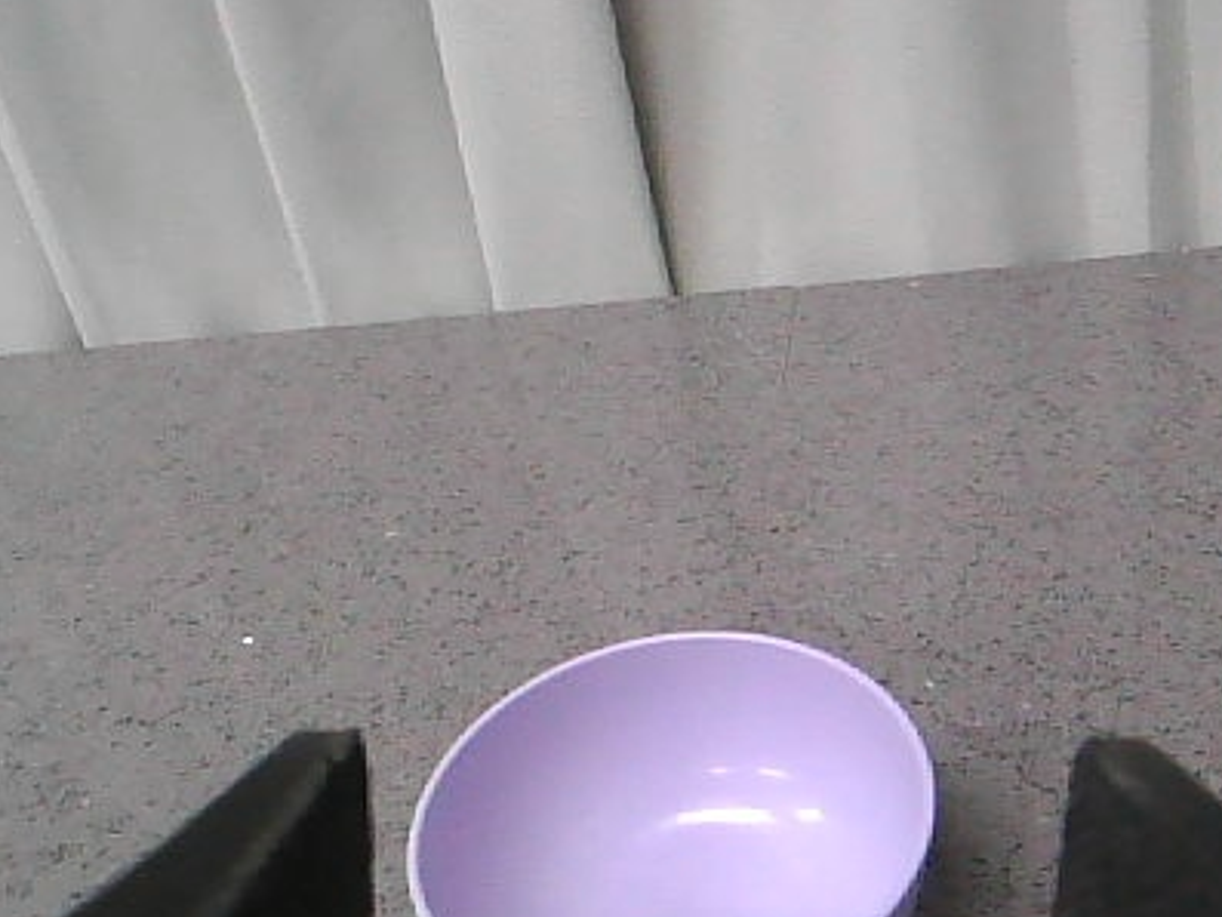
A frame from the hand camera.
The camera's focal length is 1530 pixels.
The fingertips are 24.0 centimetres off the tabletop.
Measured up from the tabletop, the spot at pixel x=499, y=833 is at 4.0 centimetres.
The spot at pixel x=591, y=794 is 3.1 centimetres above the tabletop.
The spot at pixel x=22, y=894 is 0.0 centimetres above the tabletop.
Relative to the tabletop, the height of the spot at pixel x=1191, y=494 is 0.0 centimetres.
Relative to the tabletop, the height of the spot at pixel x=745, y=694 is 4.7 centimetres.
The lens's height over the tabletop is 32.9 centimetres.
